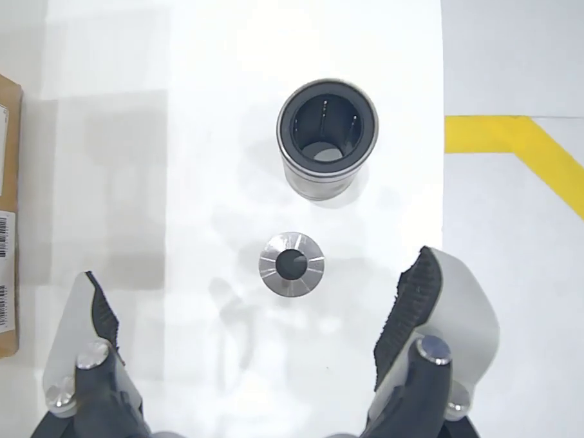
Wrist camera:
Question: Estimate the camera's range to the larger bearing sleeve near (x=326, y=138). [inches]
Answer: 8.4in

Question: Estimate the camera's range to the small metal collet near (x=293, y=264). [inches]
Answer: 7.0in

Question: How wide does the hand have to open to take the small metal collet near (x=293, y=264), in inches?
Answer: 1.5in

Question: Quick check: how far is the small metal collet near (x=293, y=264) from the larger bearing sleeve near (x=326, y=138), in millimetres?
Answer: 98mm

